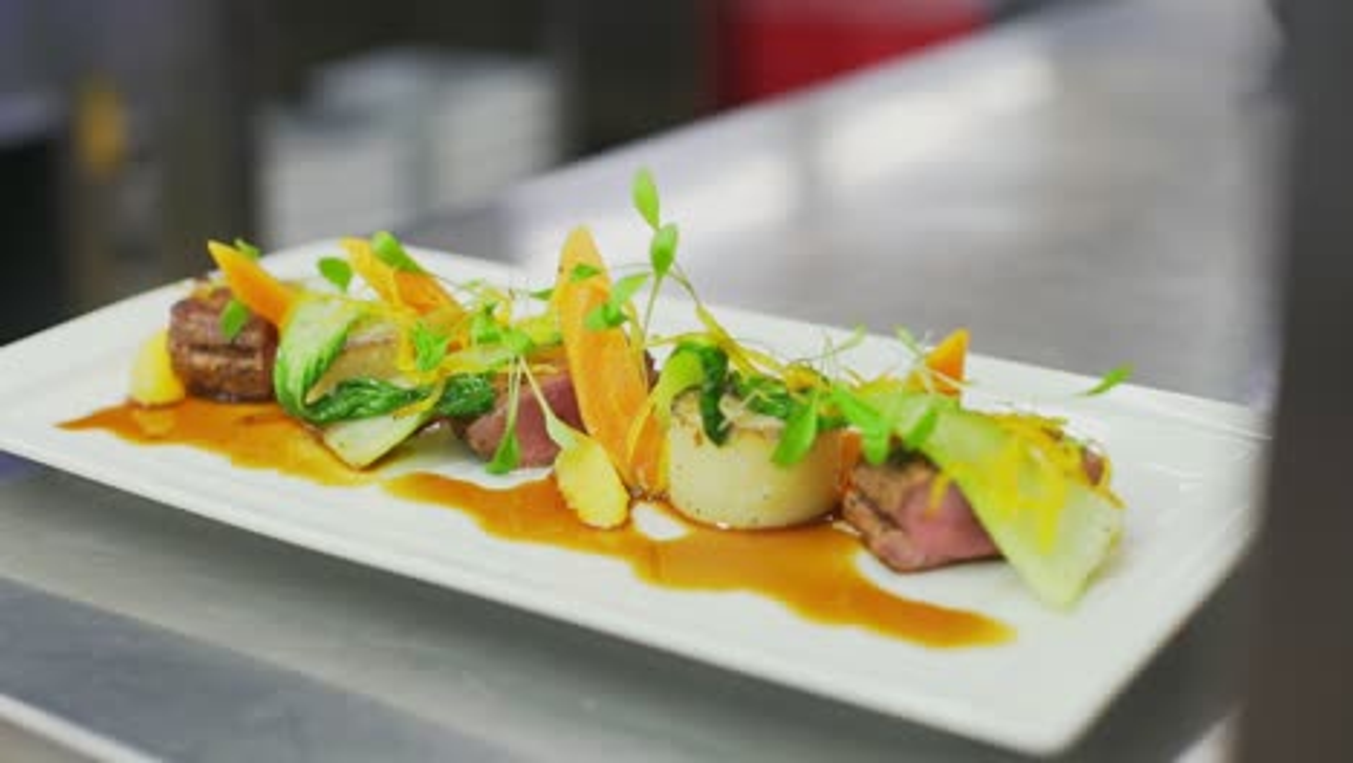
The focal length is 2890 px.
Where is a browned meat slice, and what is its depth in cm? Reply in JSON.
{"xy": [912, 518], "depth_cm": 61.4}
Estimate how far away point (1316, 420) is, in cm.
46.9
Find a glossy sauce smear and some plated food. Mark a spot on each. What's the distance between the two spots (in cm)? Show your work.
Glossy sauce smear: pixel (550, 521), depth ≈ 64.7 cm
Plated food: pixel (634, 408), depth ≈ 67.8 cm
Gap across the image ≈ 3.1 cm
Depth gap = 67.8 − 64.7 = 3.1 cm
Total distance = √(gap across the image² + depth gap²) = √(3.1² + 3.1²) = 4.4 cm
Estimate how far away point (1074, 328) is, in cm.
87.0
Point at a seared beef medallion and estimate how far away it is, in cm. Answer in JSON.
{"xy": [218, 351], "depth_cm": 72.5}
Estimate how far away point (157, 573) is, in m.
0.66
